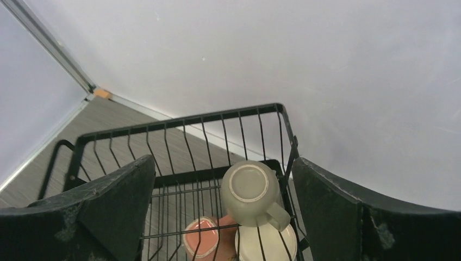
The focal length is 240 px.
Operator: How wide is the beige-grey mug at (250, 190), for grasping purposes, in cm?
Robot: About 5.8cm.
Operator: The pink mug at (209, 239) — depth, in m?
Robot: About 0.325m.
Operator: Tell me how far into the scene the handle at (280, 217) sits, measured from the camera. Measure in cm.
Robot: About 22.8cm.
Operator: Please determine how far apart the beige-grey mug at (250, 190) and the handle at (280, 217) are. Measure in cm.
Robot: About 3.9cm.
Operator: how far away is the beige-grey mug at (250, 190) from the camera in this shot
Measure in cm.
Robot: About 23.3cm.
